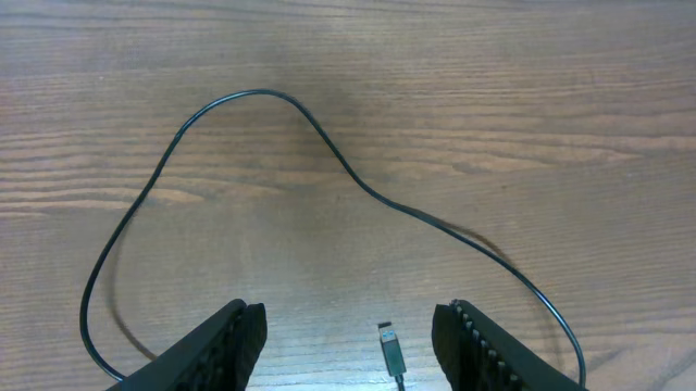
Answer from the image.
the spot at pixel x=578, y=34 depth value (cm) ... 40.7
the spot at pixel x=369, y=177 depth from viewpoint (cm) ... 34.5
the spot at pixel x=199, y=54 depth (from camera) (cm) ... 36.4
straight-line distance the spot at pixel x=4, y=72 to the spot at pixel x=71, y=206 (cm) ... 15.9
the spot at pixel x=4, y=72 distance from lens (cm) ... 34.3
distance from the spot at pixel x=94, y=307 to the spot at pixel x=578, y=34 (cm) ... 57.1
